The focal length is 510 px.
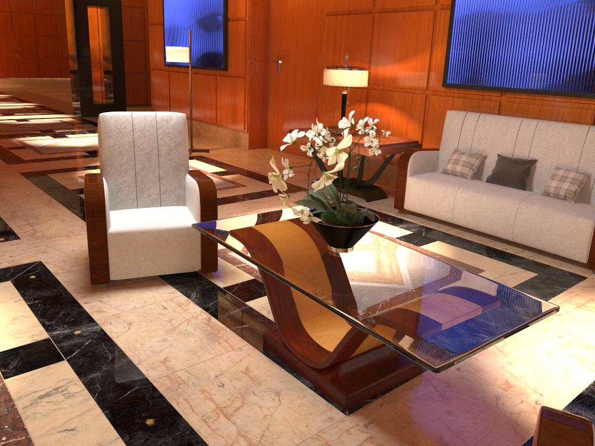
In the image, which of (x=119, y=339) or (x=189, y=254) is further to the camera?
(x=189, y=254)

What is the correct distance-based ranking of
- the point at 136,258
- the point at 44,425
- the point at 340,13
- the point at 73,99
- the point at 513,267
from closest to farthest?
the point at 44,425 < the point at 136,258 < the point at 513,267 < the point at 340,13 < the point at 73,99

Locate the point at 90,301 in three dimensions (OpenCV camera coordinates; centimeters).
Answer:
(-114, 54, 284)

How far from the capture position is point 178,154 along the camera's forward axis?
335 centimetres

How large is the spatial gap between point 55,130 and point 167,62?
7.40 feet

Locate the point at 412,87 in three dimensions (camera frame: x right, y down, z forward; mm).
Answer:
(1184, -1181, 5285)

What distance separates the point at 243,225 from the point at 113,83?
951 centimetres

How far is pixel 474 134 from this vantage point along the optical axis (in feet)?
14.8

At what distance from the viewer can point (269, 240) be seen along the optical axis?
2455 millimetres

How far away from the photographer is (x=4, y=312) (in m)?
2.68

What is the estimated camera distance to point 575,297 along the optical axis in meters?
3.14

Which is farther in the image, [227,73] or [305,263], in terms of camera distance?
[227,73]

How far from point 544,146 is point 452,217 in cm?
89

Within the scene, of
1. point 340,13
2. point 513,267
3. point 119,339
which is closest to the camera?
point 119,339

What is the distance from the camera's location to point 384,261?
2246 mm

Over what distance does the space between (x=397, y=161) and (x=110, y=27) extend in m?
7.85

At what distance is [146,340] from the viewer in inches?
97.3

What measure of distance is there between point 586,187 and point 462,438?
2.65 meters

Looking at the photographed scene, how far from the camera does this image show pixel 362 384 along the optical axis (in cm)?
209

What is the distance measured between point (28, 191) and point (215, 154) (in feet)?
9.00

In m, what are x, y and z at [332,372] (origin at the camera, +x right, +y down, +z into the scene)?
(0.14, 0.70, 2.11)

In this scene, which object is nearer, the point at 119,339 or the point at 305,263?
the point at 305,263

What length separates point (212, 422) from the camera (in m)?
1.93
